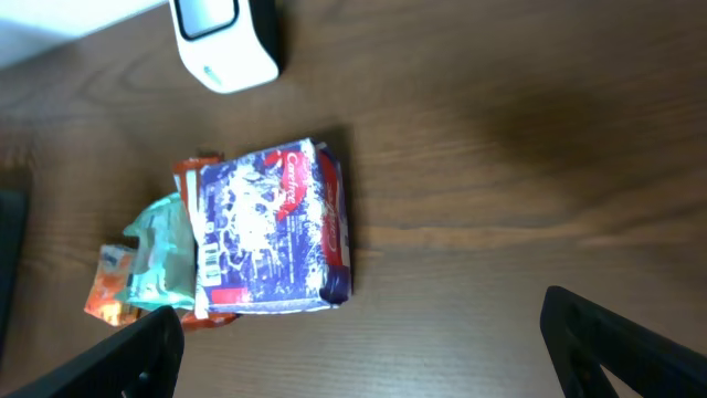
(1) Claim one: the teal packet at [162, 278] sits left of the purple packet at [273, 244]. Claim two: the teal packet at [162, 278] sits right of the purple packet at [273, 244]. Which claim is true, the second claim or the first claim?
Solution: the first claim
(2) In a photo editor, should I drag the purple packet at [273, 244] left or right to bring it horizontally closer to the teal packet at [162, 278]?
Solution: left
